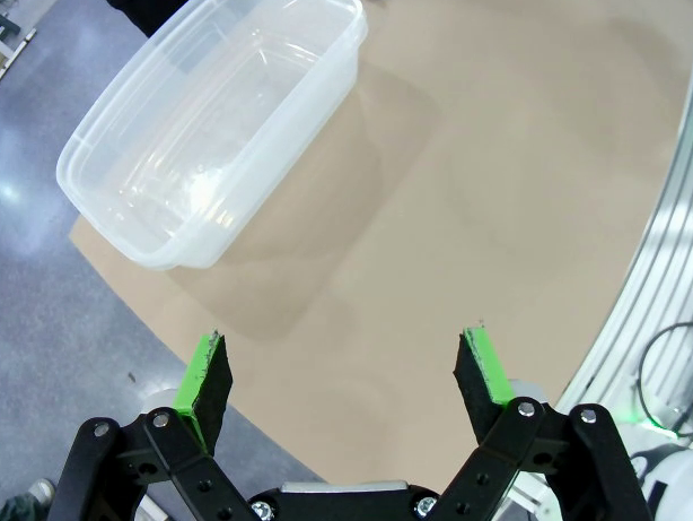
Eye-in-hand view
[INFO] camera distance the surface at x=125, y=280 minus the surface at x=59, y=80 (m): -1.31
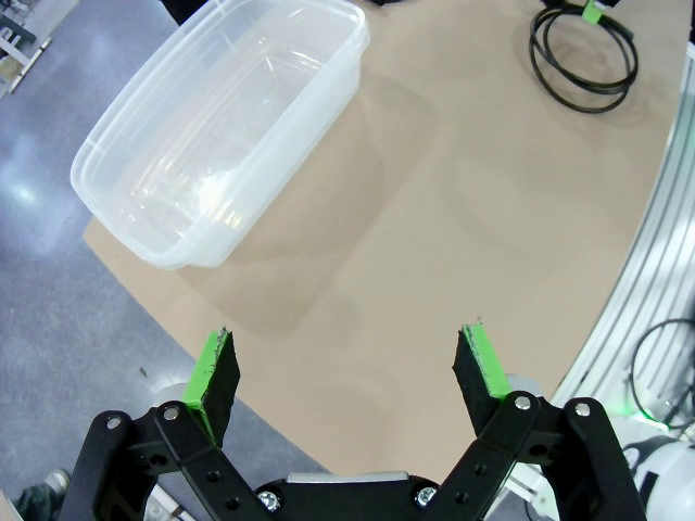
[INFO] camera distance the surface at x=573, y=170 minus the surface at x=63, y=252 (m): -1.11
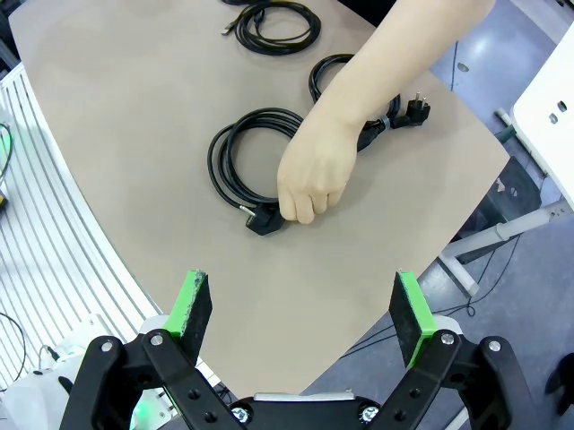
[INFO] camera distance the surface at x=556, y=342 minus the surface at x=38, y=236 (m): 0.70
